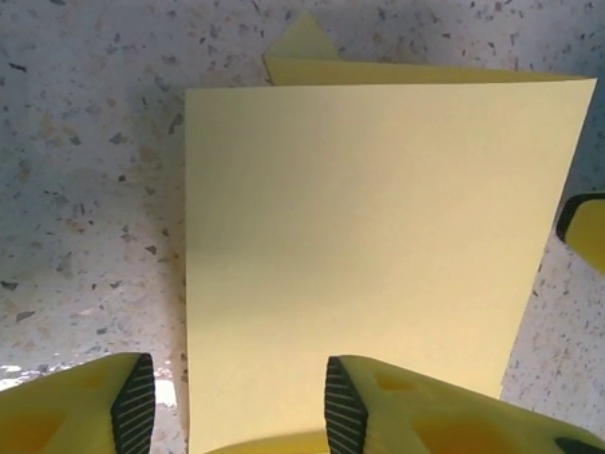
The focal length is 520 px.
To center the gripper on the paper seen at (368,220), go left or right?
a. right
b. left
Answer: a.
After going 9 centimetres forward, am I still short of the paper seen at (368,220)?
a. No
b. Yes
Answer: a.
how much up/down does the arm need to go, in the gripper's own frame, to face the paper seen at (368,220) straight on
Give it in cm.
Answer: 1.2 centimetres up
